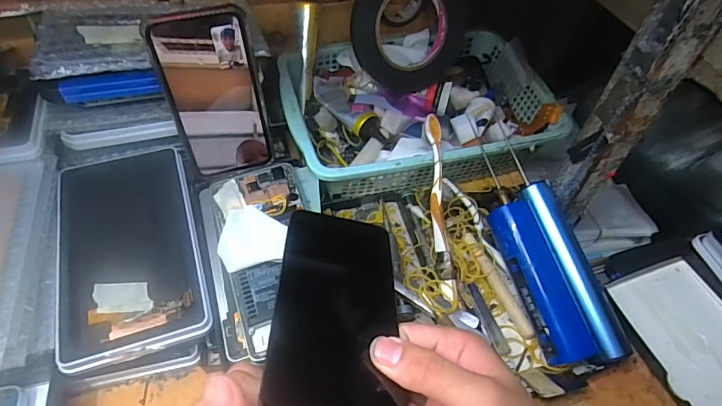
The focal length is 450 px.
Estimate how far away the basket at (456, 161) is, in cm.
47.8
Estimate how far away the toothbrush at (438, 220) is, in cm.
39.1
